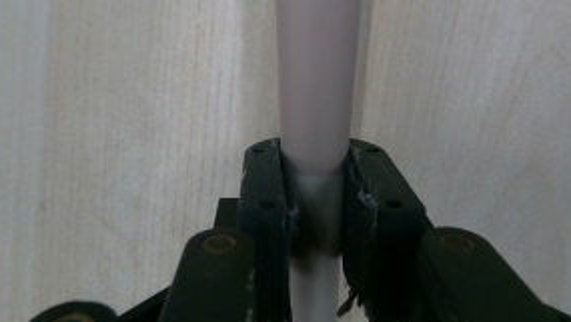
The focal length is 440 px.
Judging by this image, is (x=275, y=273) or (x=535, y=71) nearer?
(x=275, y=273)

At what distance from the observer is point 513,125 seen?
114 mm

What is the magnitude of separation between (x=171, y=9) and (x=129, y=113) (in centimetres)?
2.9

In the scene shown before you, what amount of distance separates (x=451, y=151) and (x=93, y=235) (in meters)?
0.100

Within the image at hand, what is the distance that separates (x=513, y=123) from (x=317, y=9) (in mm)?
73

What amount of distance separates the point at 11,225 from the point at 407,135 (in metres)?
0.111

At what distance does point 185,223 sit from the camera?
119 millimetres

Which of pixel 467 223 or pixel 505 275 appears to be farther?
pixel 467 223

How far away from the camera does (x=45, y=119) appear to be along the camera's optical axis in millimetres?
114

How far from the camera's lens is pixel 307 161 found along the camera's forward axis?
88 mm

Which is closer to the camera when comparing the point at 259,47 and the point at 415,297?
the point at 415,297

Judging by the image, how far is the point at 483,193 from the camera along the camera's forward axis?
0.116 meters

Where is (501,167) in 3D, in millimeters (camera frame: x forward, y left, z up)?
(115, -57, -2)

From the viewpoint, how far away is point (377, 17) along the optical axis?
109mm

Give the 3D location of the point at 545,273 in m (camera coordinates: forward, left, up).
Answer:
(0.120, -0.071, -0.030)

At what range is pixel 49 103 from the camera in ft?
0.373

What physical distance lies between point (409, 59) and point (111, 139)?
8.1 centimetres

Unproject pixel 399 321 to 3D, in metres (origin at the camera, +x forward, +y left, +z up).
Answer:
(0.081, -0.021, -0.029)

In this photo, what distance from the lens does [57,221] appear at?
0.391ft

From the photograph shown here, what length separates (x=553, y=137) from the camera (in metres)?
0.114
